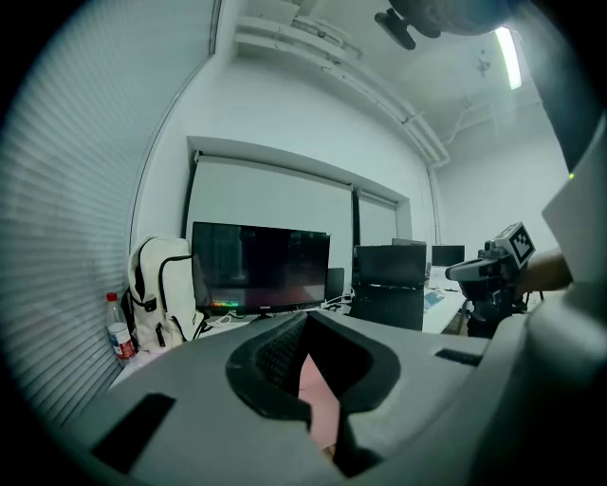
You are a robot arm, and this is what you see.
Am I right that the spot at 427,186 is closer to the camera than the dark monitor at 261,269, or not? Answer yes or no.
No
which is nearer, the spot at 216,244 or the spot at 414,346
The spot at 414,346
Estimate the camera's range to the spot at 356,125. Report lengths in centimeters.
121.3 cm
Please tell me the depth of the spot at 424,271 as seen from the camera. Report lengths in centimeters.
58.3 cm
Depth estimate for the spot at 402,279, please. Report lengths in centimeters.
66.2 cm
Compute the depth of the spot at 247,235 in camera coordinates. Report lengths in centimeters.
56.8 cm
